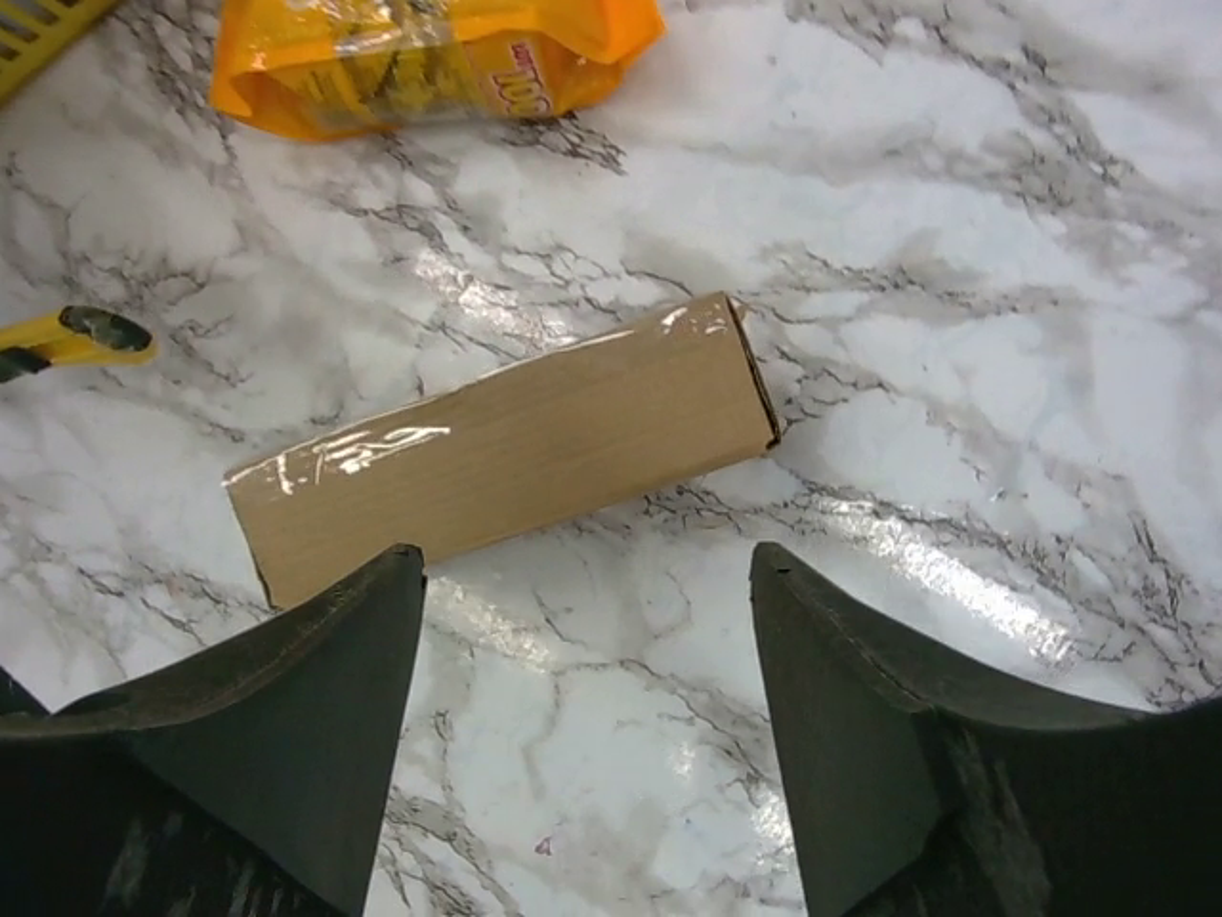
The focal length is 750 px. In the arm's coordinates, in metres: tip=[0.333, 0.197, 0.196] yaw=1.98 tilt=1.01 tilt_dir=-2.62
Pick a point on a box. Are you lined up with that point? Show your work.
Box: at (638, 409)
Spot straight below the gripper: (676, 558)
Offset right in the picture ≈ -0.001 m
Offset up in the picture ≈ 0.046 m
Picture right, in the arm's axes = (cos(yaw), sin(yaw)) = (cos(1.98), sin(1.98)) = (-0.398, 0.917)
Picture up, in the arm's axes = (-sin(yaw), cos(yaw)) = (-0.917, -0.398)
Move = offset right · picture right + offset up · picture up = -0.001 · (-0.398, 0.917) + 0.046 · (-0.917, -0.398) = (-0.042, -0.019) m
Goal = tip + move = (0.333, 0.197) + (-0.042, -0.019) = (0.291, 0.178) m
Length of the move = √((-0.042)² + (-0.019)²) = 0.046 m
Lined up (within 0.02 m)? 0.046 ≥ 0.02, so no
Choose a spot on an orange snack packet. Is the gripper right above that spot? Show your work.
Orange snack packet: at (308, 67)
Spot straight below the gripper: (676, 558)
Offset right in the picture ≈ -0.138 m
Offset up in the picture ≈ 0.199 m
Picture right, in the arm's axes = (cos(yaw), sin(yaw)) = (cos(1.98), sin(1.98)) = (-0.398, 0.917)
Picture up, in the arm's axes = (-sin(yaw), cos(yaw)) = (-0.917, -0.398)
Move = offset right · picture right + offset up · picture up = -0.138 · (-0.398, 0.917) + 0.199 · (-0.917, -0.398) = (-0.128, -0.206) m
Goal = tip + move = (0.333, 0.197) + (-0.128, -0.206) = (0.205, -0.009) m
Length of the move = √((-0.128)² + (-0.206)²) = 0.243 m
Lined up (within 0.02 m)? 0.243 ≥ 0.02, so no
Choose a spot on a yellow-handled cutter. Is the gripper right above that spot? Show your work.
Yellow-handled cutter: at (83, 335)
Spot straight below the gripper: (676, 558)
Offset right in the picture ≈ -0.214 m
Offset up in the picture ≈ 0.087 m
Picture right, in the arm's axes = (cos(yaw), sin(yaw)) = (cos(1.98), sin(1.98)) = (-0.398, 0.917)
Picture up, in the arm's axes = (-sin(yaw), cos(yaw)) = (-0.917, -0.398)
Move = offset right · picture right + offset up · picture up = -0.214 · (-0.398, 0.917) + 0.087 · (-0.917, -0.398) = (0.005, -0.231) m
Goal = tip + move = (0.333, 0.197) + (0.005, -0.231) = (0.338, -0.034) m
Length of the move = √(0.005² + (-0.231)²) = 0.231 m
Lined up (within 0.02 m)? 0.231 ≥ 0.02, so no
